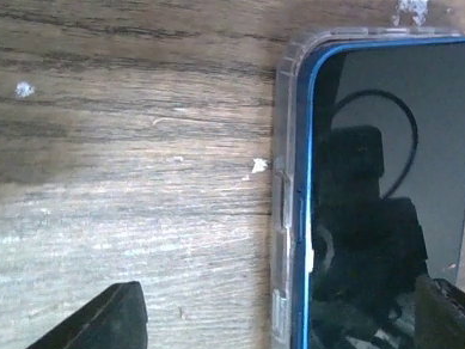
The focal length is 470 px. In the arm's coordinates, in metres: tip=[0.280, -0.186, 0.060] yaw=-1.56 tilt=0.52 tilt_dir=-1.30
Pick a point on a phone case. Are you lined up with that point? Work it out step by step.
Phone case: pixel (287, 250)
Where the gripper would land: (192, 206)
Error right in the picture: about 0.026 m
Error up in the picture: about -0.016 m
Picture right, in the arm's axes = (cos(yaw), sin(yaw)) = (cos(-1.56), sin(-1.56)) = (0.011, -1.000)
Picture up, in the arm's axes = (-sin(yaw), cos(yaw)) = (1.000, 0.011)
Move = error right * picture right + error up * picture up = 0.026 * (0.011, -1.000) + (-0.016) * (1.000, 0.011) = (-0.016, -0.026) m
Target = tip + move = (0.280, -0.186) + (-0.016, -0.026) = (0.264, -0.212) m
Distance to move = sqrt((-0.016)^2 + (-0.026)^2) = 0.031 m
Lined up (within 0.02 m)? 0.031 >= 0.02, so no
